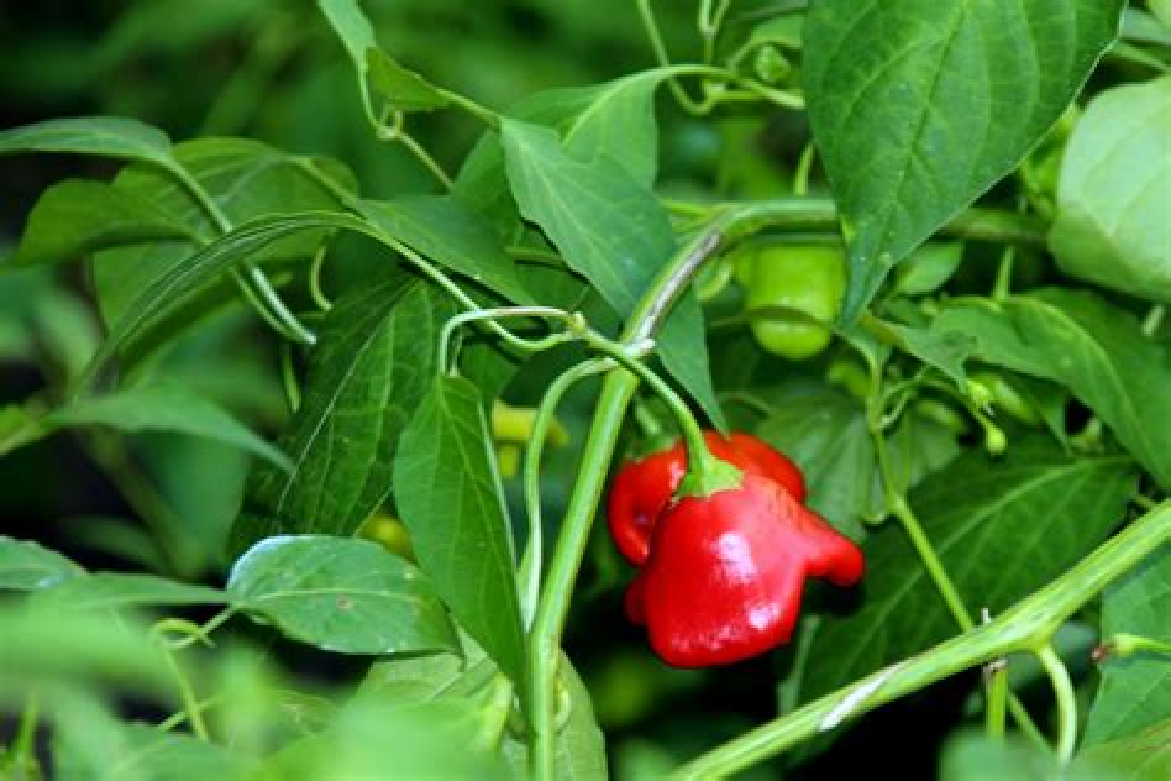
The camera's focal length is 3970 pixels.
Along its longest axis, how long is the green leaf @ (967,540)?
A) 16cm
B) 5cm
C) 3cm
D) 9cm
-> D
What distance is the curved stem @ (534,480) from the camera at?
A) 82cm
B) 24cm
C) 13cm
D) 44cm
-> A
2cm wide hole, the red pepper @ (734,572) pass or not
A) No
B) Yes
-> A
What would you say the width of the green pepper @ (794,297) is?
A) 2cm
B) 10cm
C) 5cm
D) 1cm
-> A
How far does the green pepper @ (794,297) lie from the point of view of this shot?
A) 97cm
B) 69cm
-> A
